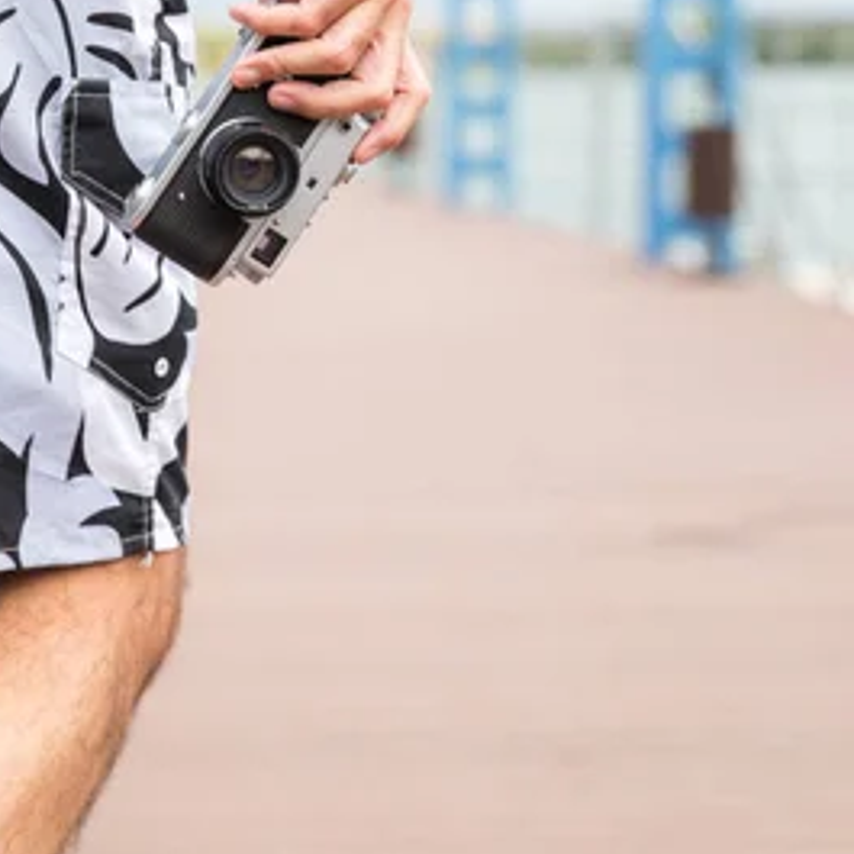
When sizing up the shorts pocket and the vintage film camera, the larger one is the shorts pocket.
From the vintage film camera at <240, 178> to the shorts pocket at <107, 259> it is 9 cm.
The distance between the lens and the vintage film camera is 225 cm.
